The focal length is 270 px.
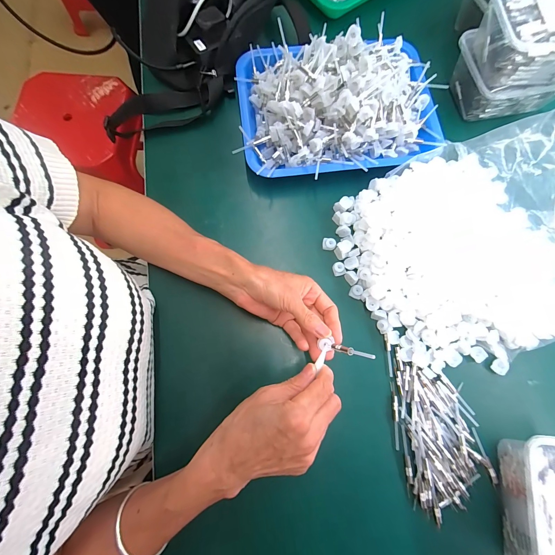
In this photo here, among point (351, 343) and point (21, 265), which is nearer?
point (21, 265)

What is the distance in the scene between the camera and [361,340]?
1.165ft

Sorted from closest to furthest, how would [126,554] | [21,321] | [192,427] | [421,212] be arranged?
1. [21,321]
2. [126,554]
3. [192,427]
4. [421,212]

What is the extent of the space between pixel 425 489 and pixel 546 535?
0.328 ft

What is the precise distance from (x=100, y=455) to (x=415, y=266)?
37.6cm

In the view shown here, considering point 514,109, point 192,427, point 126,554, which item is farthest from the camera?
point 514,109

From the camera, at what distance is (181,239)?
0.32 meters

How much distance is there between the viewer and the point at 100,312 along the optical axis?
237 millimetres

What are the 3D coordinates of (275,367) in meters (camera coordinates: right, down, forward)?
(-0.002, 0.115, 0.340)

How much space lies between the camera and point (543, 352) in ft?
1.10

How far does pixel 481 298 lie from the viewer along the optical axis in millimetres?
337

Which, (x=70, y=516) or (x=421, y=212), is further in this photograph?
(x=421, y=212)

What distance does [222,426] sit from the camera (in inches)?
9.43

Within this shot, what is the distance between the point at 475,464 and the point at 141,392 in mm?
379

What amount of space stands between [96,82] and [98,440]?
95.6cm

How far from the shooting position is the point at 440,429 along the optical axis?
30.4 centimetres

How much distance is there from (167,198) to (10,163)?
182 mm

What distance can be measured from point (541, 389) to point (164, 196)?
1.866 ft

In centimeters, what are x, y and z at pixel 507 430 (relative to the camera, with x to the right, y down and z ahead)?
(27.8, 18.6, 31.5)

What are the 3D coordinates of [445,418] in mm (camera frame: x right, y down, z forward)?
(198, 167, 310)

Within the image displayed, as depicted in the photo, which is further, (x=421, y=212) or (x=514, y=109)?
(x=514, y=109)

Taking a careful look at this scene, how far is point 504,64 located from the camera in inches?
13.82

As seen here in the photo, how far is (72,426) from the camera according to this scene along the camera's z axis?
203 millimetres
